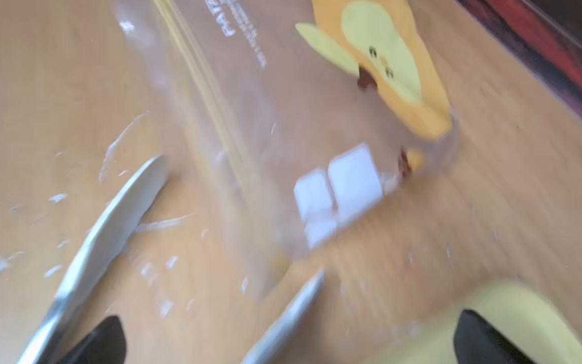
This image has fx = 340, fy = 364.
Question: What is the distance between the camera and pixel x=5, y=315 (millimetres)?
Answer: 187 millimetres

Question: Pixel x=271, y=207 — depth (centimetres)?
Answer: 24.5 centimetres

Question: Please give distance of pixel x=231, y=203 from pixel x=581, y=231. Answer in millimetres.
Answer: 285 millimetres

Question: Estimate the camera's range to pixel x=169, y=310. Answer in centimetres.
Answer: 20.3 centimetres

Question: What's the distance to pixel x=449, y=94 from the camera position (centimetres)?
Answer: 35.0 centimetres

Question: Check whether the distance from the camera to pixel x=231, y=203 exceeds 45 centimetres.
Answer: nope

